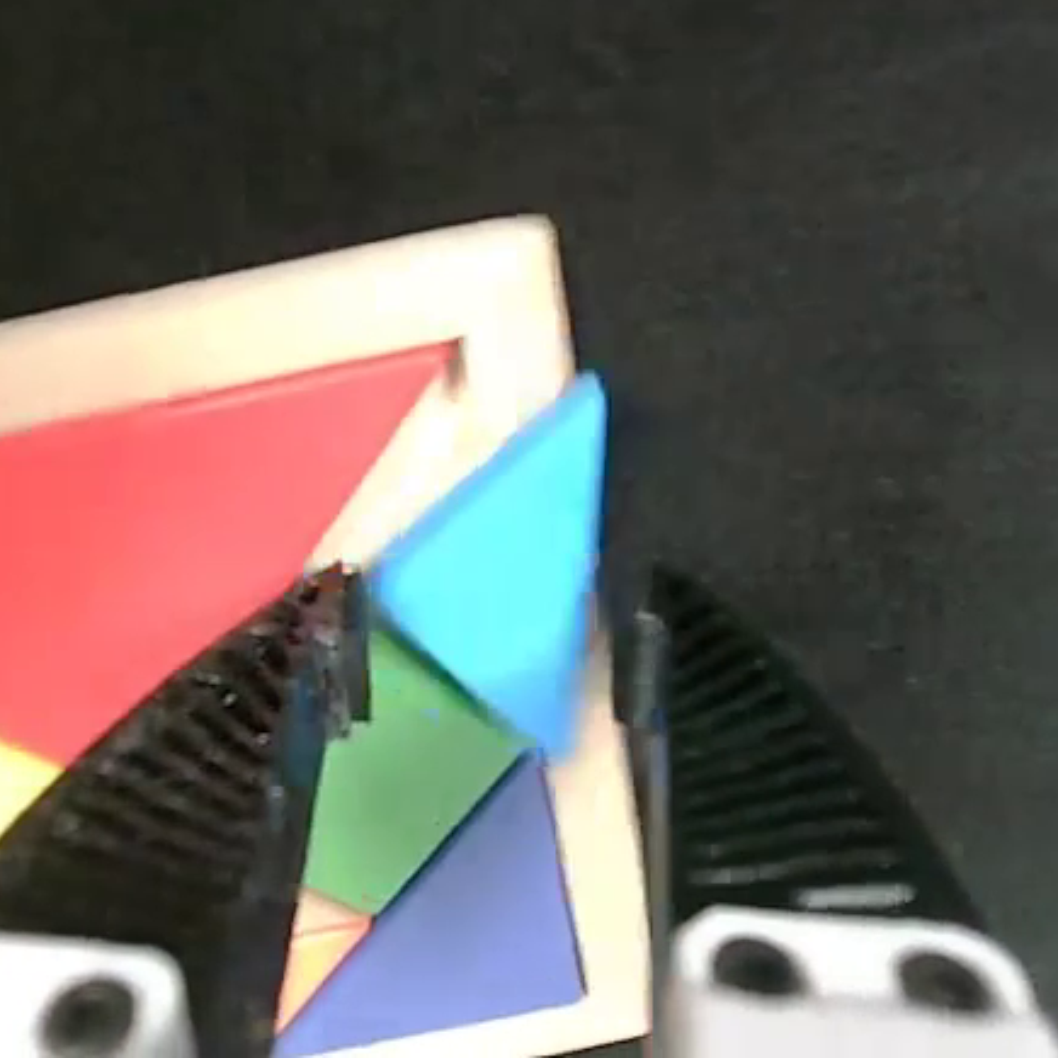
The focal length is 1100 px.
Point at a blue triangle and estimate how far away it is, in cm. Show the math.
Location: (503, 535)
Endpoints: (397, 538), (599, 569)
Size in pixels = √((599 - 397)² + (569 - 538)²) = 204 px
True size ≈ 2.7 cm
Depth = focal length × true size / size in pixels = 1100 × 2.7 / 204 = 14.6 cm
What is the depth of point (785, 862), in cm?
8.7
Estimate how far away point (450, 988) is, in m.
0.17
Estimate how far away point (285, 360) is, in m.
0.13
